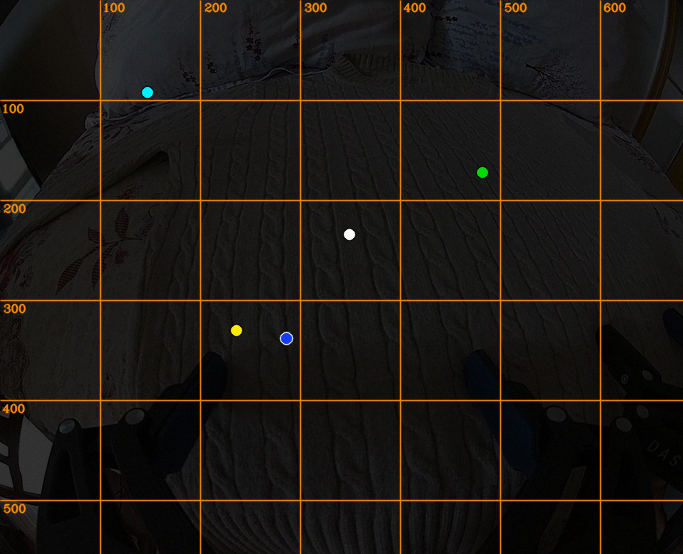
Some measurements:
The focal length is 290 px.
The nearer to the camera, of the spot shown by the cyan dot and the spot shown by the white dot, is the spot shown by the white dot.
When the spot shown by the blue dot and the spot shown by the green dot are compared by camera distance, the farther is the spot shown by the green dot.
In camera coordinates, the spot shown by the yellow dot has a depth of 118 mm.
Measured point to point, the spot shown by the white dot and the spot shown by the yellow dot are 73 mm apart.
